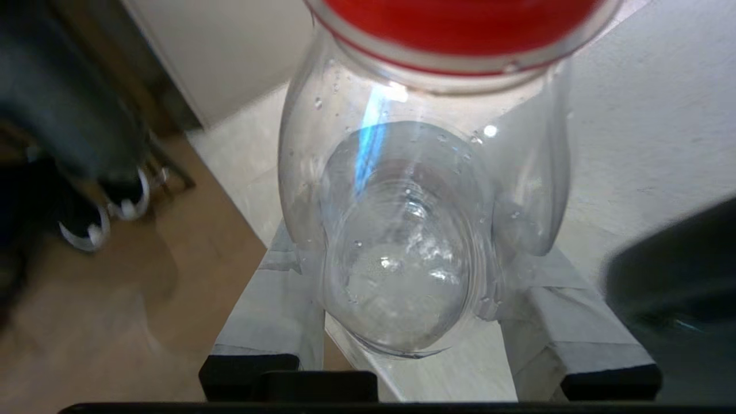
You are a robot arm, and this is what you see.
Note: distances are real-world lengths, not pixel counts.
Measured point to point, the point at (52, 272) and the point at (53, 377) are 13 in apart.
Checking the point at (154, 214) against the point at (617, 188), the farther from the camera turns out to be the point at (154, 214).
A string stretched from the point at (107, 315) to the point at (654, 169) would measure 53 in.
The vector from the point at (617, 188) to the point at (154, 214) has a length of 51 in.
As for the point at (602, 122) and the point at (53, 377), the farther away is the point at (53, 377).
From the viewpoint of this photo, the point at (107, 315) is 44 in away.
